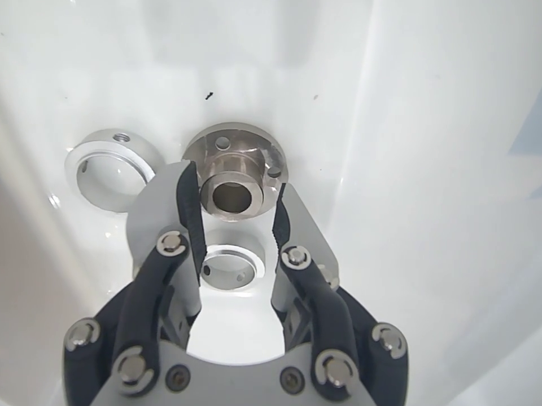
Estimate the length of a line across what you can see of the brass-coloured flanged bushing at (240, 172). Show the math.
True span: about 4.7 cm
Edges: (220, 124), (258, 215)
Span in pixels = sqrt((258 - 220)^2 + (215 - 124)^2) = 99 px
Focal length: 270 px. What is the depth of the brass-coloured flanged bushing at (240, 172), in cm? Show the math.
Depth = focal length * true span / span in pixels = 270 * 4.7 / 99 = 12.8 cm
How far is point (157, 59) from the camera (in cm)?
11.6
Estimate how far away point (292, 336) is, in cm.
8.2
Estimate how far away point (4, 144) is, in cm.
14.1
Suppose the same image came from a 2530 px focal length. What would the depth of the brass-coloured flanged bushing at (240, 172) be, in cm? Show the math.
Depth = focal length * true span / span in pixels = 2530 * 4.7 / 99 = 120.1 cm
